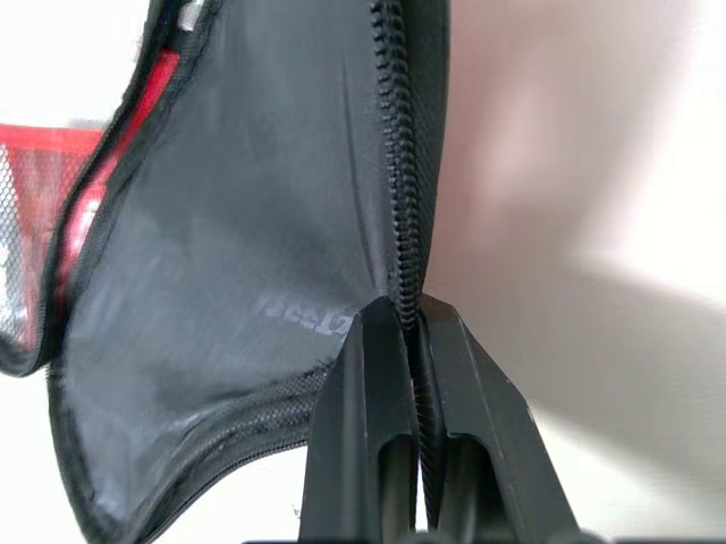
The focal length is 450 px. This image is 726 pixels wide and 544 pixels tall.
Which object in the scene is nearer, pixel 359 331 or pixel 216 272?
pixel 359 331

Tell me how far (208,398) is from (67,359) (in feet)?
0.376

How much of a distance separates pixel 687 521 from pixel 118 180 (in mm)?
213

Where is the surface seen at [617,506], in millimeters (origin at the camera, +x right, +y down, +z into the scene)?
(59, 53, 100)

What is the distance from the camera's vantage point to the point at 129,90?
0.175m

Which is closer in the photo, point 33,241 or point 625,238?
point 625,238

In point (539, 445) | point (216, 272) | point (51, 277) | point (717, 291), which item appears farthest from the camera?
point (51, 277)

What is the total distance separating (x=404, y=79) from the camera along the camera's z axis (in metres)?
0.068

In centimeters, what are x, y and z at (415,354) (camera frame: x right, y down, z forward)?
(1.0, 1.4, 7.6)

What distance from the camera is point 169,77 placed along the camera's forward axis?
16.8cm

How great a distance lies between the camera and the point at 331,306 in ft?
0.362

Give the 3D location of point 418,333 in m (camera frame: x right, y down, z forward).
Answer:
(0.010, 0.011, 0.077)

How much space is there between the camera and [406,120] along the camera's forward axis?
0.071m

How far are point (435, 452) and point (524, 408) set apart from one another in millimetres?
15

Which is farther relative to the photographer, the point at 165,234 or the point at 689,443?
the point at 165,234

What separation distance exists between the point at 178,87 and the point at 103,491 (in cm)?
16.3

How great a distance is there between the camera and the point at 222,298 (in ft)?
0.451

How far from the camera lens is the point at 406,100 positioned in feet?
0.228

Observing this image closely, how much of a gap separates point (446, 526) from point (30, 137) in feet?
0.827

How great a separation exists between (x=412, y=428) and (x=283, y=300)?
0.217 feet

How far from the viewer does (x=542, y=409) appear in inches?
4.22

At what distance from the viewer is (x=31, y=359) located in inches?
8.49

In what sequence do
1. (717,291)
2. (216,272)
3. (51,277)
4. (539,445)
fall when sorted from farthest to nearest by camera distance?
(51,277) → (216,272) → (717,291) → (539,445)
